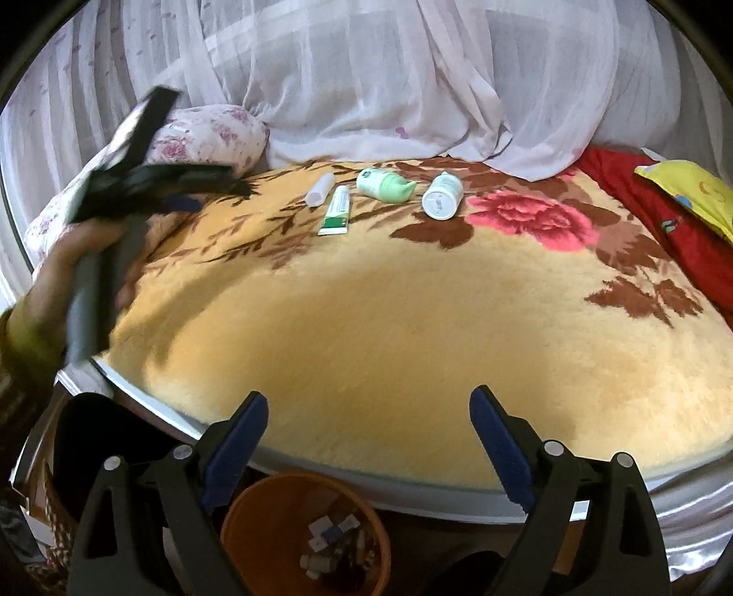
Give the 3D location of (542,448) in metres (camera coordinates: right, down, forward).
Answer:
(0.053, 0.040, 0.068)

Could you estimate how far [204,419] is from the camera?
0.189 meters

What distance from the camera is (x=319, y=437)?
153mm

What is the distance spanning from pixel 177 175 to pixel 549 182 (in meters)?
0.574

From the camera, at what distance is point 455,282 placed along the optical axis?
0.230 metres

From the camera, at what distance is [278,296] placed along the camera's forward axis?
223 millimetres

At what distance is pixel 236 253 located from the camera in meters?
0.348

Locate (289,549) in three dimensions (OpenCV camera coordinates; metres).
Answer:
(-0.160, 0.459, 0.406)

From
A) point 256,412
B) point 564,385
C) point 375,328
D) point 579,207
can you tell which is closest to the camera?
point 256,412

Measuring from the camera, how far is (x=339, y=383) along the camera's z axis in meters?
0.157

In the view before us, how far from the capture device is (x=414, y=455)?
13.6cm

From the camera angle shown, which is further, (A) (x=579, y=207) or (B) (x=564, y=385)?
(A) (x=579, y=207)

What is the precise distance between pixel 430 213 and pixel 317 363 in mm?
271

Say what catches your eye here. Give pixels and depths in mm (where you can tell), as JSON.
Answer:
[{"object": "flowered bolster pillow", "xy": [206, 132], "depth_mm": 460}, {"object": "yellow flowered blanket", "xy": [367, 321], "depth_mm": 188}, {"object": "yellow pillow", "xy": [687, 192]}, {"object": "orange bin", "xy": [256, 513], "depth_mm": 339}, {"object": "white bottle", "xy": [442, 195], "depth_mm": 326}, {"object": "pale green bottle", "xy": [387, 184], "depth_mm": 367}]

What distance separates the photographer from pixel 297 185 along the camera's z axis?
0.533 metres

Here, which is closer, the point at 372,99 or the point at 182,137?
the point at 182,137

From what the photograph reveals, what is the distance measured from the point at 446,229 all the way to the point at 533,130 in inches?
15.00

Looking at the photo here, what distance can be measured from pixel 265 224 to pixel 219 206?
0.682 ft
